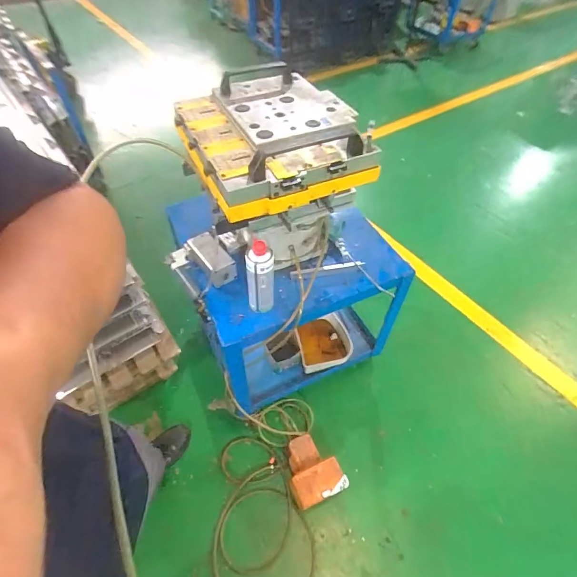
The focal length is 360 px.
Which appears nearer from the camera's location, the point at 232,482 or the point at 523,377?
the point at 232,482

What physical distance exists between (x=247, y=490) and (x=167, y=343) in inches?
23.95

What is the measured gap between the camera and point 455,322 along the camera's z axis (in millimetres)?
1759

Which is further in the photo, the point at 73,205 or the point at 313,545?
the point at 313,545

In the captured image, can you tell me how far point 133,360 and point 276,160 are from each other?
3.297 ft

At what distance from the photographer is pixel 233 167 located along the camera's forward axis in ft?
2.461

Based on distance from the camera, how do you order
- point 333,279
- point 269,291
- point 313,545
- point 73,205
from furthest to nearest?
point 313,545 > point 333,279 > point 269,291 > point 73,205

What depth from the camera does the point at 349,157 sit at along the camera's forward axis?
78.2 cm

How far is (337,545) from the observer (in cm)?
117.3

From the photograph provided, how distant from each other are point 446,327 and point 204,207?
1.267 metres

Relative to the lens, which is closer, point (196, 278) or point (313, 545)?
point (196, 278)

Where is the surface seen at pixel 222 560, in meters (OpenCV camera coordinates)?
(-0.213, 0.876, 1.174)

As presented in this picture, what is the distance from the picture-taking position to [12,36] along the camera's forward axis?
191.3cm

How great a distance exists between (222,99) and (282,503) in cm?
126.4

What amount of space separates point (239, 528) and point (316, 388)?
2.045 feet

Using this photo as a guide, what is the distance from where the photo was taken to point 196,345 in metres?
1.756

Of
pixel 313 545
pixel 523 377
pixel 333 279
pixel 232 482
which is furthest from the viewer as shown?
pixel 523 377

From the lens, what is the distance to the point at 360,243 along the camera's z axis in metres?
1.100

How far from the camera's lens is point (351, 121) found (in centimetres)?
83.3

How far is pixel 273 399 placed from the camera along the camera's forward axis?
132.1 cm

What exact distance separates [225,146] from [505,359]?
158.3cm

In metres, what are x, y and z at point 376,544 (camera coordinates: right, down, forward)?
(0.290, 0.841, 1.194)

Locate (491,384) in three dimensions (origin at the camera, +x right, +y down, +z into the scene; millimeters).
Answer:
(930, 440, 1670)
